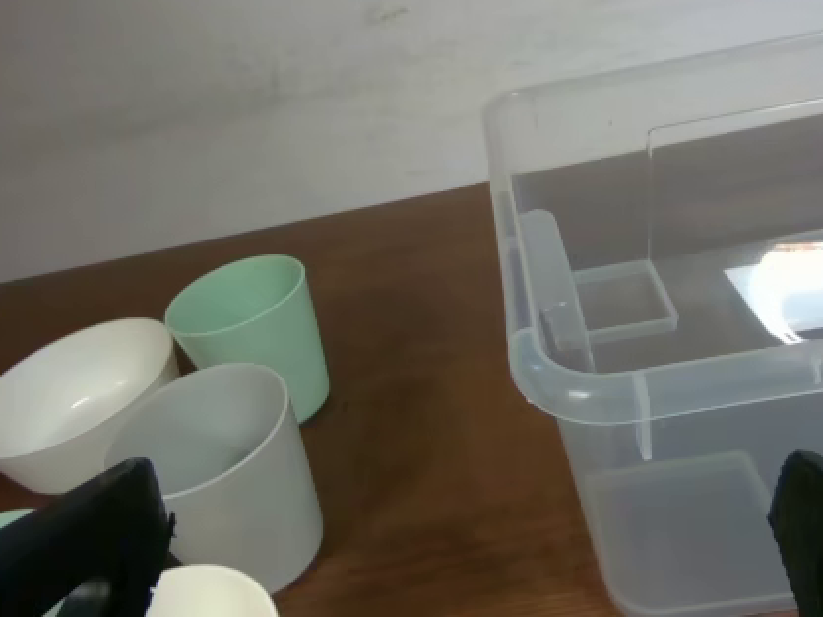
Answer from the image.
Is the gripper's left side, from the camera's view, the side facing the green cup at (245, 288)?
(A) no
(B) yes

(B)

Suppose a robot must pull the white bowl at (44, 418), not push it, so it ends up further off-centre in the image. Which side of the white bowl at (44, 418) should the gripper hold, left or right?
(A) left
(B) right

(A)

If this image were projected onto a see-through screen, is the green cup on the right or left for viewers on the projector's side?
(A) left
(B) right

(A)

